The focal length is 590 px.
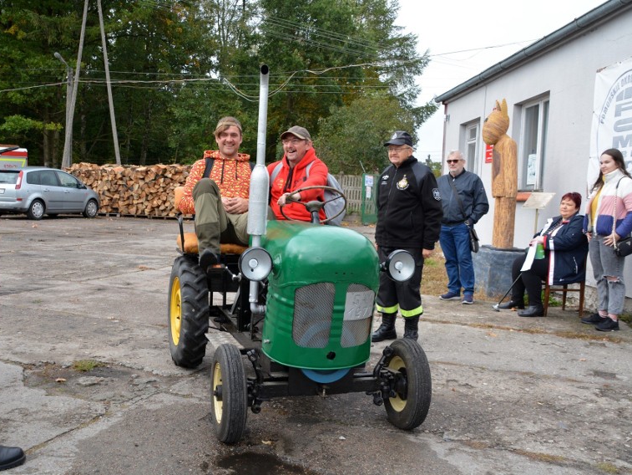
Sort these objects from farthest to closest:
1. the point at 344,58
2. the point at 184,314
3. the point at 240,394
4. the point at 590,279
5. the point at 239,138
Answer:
the point at 344,58 > the point at 590,279 > the point at 239,138 > the point at 184,314 > the point at 240,394

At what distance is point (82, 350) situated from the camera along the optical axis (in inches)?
191

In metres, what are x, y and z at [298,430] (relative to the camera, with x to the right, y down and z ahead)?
(-0.10, 1.14, 3.49)

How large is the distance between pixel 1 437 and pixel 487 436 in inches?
109

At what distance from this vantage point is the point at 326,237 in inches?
126

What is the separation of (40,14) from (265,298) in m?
32.1

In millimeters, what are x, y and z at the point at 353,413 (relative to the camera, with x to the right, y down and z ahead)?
(241, 1129, 3801)

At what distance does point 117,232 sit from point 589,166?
12.5 m

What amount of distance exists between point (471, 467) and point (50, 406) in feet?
8.26

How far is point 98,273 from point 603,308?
6.81m

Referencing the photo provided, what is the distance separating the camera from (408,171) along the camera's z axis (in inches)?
213

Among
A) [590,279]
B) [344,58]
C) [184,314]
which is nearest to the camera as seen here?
[184,314]

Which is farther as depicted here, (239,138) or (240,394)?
(239,138)

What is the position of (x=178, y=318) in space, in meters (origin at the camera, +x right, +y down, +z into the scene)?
(-1.14, 0.67, 4.88)

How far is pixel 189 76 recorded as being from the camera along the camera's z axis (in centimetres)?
3392

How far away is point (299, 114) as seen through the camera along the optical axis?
3483 cm

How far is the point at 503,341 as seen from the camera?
5.84 m

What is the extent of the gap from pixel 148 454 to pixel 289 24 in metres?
33.1

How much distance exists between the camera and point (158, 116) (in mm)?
34753

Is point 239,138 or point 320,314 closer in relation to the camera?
point 320,314

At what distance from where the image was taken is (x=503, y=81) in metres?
10.1

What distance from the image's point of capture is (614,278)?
6.24 meters

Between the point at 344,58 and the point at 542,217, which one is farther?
the point at 344,58
